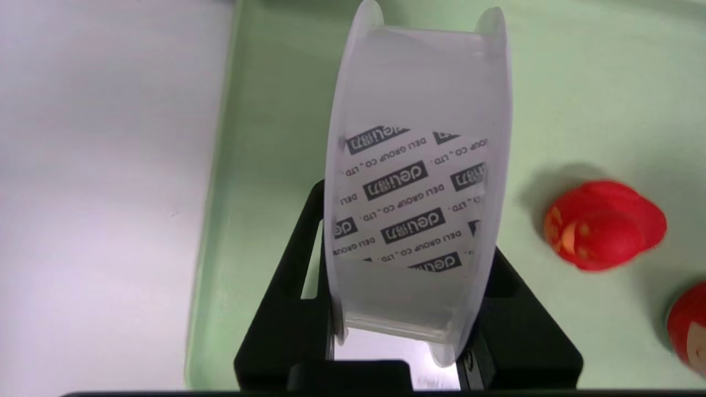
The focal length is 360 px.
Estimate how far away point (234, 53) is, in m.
0.180
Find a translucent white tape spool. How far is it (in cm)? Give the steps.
Pixel: (413, 192)
Opposite edges: (326, 171), (502, 198)
Size in pixels = sqrt((502 - 326)^2 + (198 - 171)^2) = 178 px
Actual size ≈ 5.5 cm
Depth = focal length * actual size / size in pixels = 360 * 5.5 / 178 = 11.1 cm
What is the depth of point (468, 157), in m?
0.108
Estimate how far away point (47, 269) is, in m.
0.200
